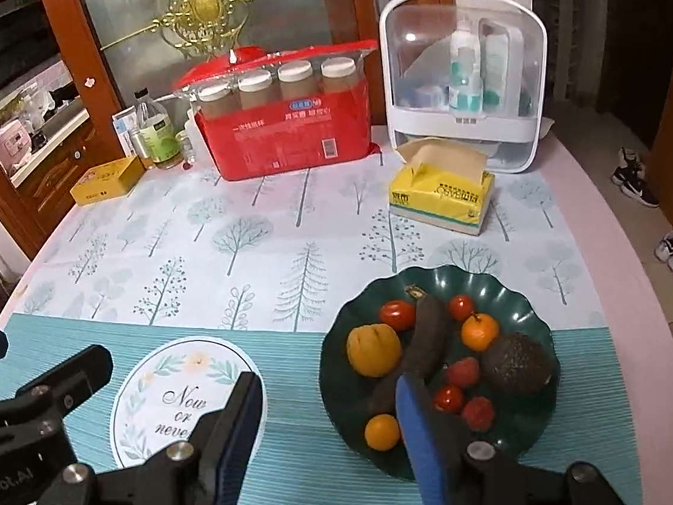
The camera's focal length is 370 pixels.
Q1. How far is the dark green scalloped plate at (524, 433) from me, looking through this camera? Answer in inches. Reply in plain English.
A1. Along the camera's viewing axis, the dark green scalloped plate at (524, 433) is 10.7 in out.

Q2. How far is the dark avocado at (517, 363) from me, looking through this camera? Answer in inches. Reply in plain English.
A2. Along the camera's viewing axis, the dark avocado at (517, 363) is 11.2 in out.

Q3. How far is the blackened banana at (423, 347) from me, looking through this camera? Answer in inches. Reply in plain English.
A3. Along the camera's viewing axis, the blackened banana at (423, 347) is 13.0 in out.

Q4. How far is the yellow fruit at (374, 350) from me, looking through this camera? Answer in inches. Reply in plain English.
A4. Along the camera's viewing axis, the yellow fruit at (374, 350) is 12.8 in out.

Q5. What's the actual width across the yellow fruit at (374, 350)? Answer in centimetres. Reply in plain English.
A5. The real-world width of the yellow fruit at (374, 350) is close to 5.1 cm.

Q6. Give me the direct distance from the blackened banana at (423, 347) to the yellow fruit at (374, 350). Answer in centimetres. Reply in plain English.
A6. A straight line from the blackened banana at (423, 347) to the yellow fruit at (374, 350) would be 4.8 cm long.

